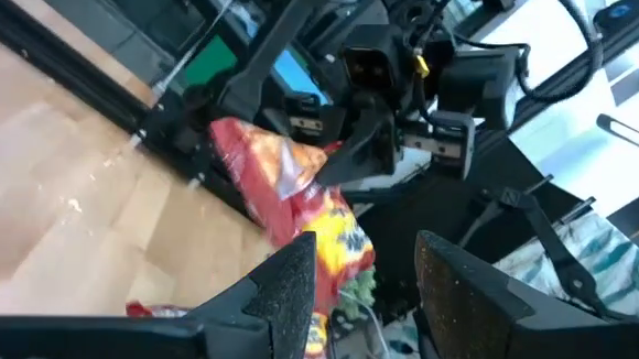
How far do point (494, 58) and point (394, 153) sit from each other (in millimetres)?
132

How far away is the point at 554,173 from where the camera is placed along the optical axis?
9.730 feet

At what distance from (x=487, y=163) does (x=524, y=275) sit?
98.7 cm

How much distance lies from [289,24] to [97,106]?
1.002 ft

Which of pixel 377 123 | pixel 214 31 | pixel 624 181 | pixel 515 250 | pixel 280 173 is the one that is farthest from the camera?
pixel 624 181

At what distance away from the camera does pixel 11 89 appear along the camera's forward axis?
426 millimetres

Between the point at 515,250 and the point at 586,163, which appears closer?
the point at 515,250

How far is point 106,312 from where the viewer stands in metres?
0.341

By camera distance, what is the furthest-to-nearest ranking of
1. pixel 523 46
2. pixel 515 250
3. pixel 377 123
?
1. pixel 515 250
2. pixel 523 46
3. pixel 377 123

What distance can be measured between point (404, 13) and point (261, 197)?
288 mm

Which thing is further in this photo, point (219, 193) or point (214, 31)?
point (214, 31)

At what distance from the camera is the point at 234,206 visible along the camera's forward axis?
25.15 inches

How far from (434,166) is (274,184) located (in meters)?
0.161

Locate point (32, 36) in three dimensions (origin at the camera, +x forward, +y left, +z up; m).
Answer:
(0.494, 0.389, 0.194)

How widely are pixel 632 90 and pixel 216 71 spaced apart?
3.485 metres

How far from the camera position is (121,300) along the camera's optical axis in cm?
36.1

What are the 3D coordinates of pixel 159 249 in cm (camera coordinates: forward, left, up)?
(44.4, 19.7, -8.6)

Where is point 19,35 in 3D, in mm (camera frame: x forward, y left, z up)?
(478, 393, 188)

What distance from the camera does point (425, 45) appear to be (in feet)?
1.137

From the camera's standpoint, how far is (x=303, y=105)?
1.162 ft

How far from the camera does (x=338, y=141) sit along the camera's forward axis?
0.296 m

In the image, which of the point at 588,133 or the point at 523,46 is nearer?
the point at 523,46

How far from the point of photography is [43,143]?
0.411 meters
